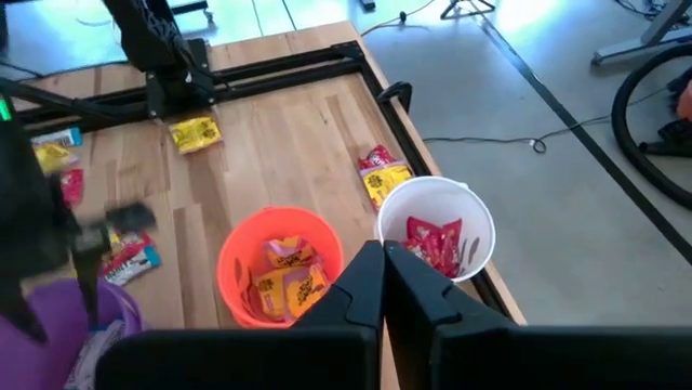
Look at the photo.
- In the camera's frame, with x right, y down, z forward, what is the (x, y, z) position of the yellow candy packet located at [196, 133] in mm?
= -287, -112, 642
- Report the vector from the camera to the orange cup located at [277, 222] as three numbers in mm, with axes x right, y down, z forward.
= -99, 36, 460
